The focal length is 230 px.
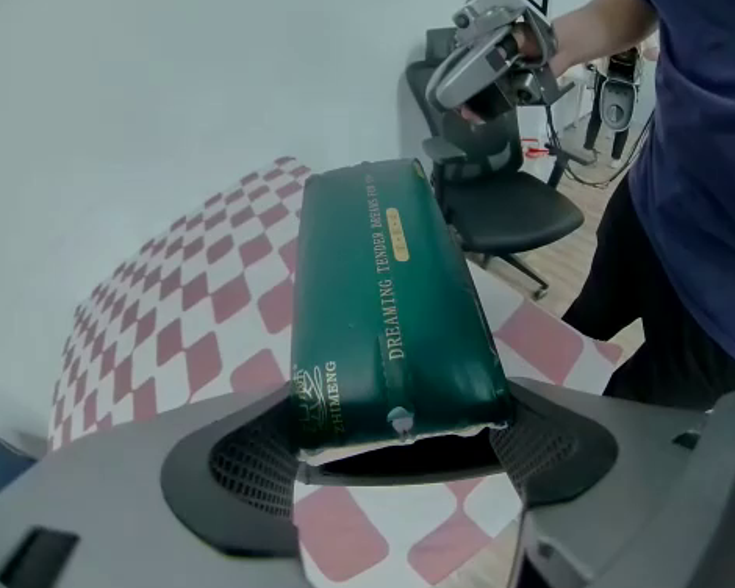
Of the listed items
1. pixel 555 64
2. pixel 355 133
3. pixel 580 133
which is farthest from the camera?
pixel 580 133

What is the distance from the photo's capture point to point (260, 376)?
0.909ft

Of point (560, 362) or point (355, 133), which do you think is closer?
point (560, 362)

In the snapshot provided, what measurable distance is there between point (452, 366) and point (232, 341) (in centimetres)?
32.4

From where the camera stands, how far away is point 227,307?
1.191 feet

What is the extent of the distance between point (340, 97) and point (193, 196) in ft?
2.088

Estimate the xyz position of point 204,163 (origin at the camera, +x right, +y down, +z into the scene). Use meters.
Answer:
(-0.545, -0.402, 0.628)

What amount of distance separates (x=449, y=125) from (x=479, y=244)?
1.914 ft

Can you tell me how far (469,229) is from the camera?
28.88 inches

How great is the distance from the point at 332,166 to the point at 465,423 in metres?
1.014

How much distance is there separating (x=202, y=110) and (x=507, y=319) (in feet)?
3.032

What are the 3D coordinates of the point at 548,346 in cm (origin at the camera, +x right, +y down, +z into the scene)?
(18.7, 6.1, 20.6)

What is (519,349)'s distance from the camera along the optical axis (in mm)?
215

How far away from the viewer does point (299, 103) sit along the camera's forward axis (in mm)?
661

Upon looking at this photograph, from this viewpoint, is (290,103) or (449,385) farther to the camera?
(290,103)

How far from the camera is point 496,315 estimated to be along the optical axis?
0.799ft

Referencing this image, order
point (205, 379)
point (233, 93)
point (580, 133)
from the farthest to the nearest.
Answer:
1. point (580, 133)
2. point (233, 93)
3. point (205, 379)

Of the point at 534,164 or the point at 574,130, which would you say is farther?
the point at 574,130

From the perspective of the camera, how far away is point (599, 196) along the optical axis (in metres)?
1.229

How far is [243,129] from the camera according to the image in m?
0.626

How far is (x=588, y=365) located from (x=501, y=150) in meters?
1.091

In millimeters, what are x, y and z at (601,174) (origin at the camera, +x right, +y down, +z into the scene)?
(2108, -1037, 1350)

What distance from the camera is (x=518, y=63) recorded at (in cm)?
14.4
